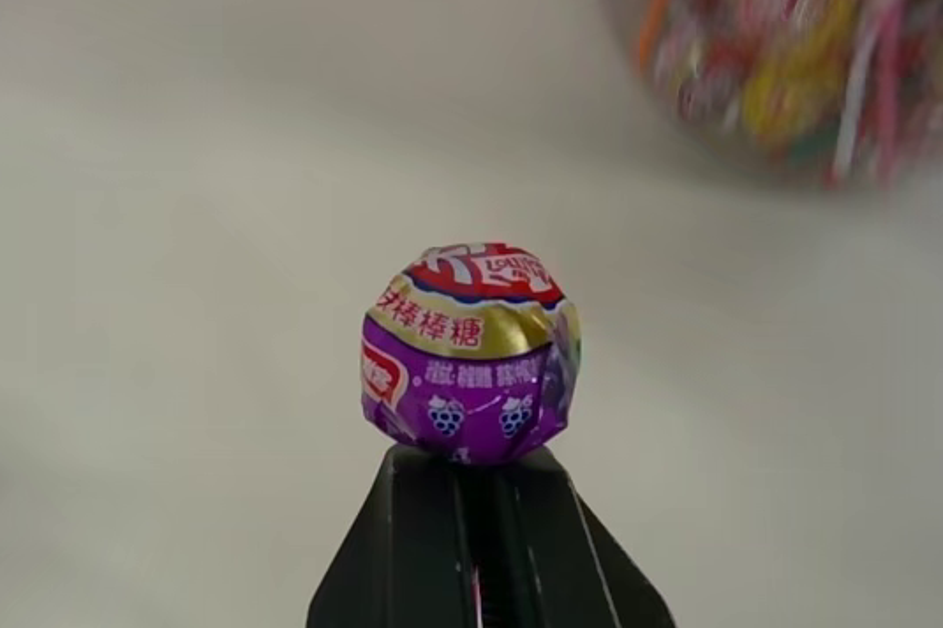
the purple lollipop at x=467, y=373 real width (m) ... 0.03
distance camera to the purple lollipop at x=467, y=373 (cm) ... 8
